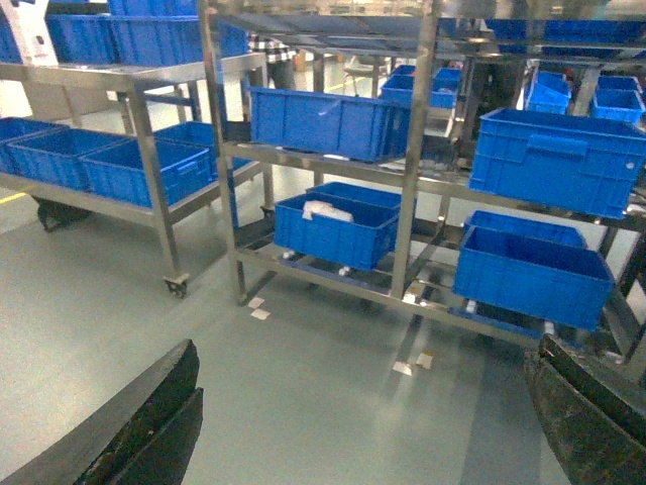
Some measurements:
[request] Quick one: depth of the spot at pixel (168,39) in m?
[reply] 1.48 m
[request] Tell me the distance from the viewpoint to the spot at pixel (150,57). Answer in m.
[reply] 1.55 m
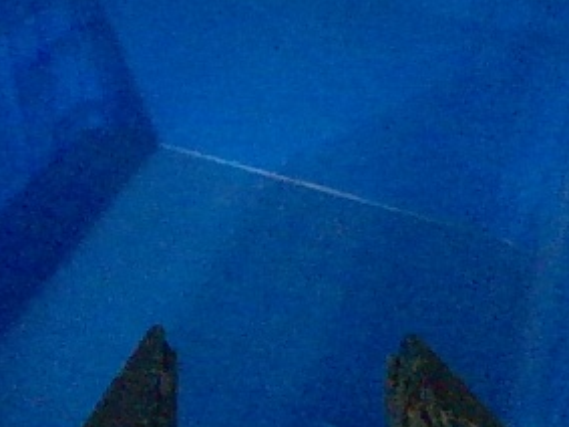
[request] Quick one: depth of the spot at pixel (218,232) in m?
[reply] 0.48 m
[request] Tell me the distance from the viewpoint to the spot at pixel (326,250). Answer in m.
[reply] 0.47 m
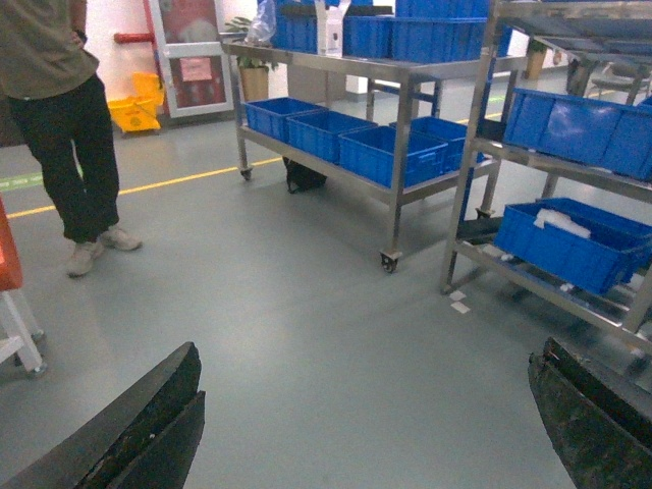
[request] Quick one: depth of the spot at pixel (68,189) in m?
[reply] 1.77 m
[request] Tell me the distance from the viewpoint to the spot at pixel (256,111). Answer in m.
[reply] 2.50 m
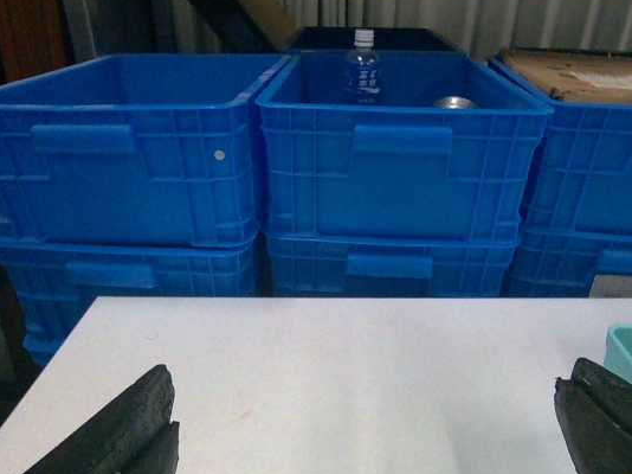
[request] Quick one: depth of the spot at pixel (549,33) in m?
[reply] 1.92 m
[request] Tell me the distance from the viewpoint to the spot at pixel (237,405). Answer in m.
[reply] 0.42 m
